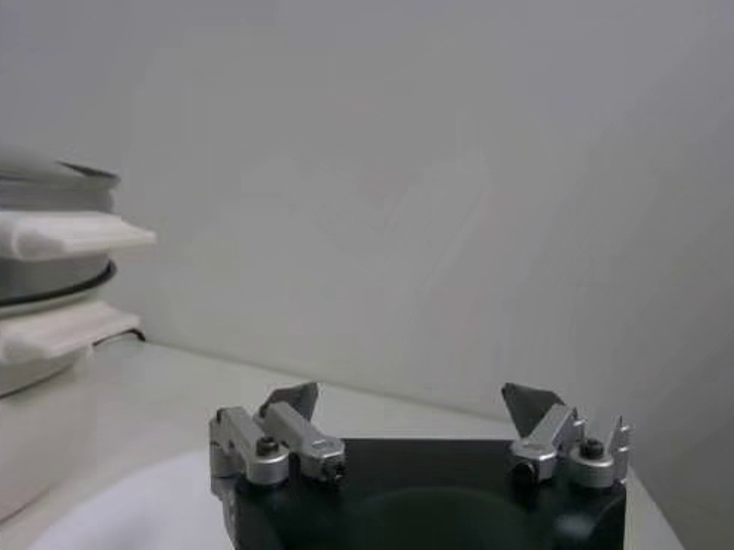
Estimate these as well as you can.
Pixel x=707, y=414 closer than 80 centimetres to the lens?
yes

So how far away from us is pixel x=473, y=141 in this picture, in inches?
21.4 inches

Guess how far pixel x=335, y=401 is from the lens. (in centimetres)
57.2 centimetres

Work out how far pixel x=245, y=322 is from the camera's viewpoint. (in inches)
24.8 inches

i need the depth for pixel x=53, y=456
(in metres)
0.339 metres

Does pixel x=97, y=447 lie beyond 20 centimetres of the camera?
yes

